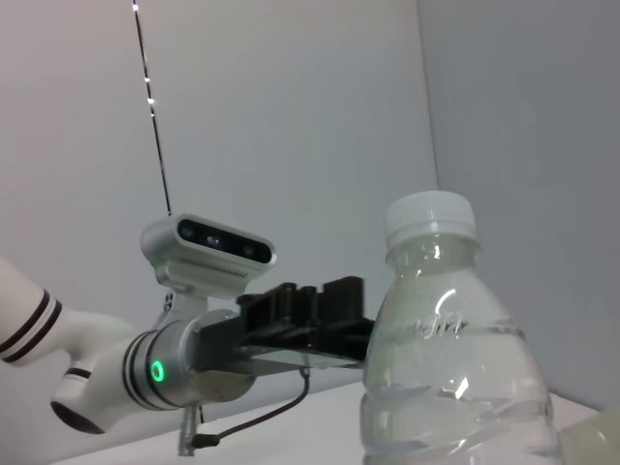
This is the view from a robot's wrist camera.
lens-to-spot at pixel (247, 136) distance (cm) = 78.9
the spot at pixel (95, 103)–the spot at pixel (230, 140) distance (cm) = 17.0
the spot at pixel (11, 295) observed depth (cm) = 43.7
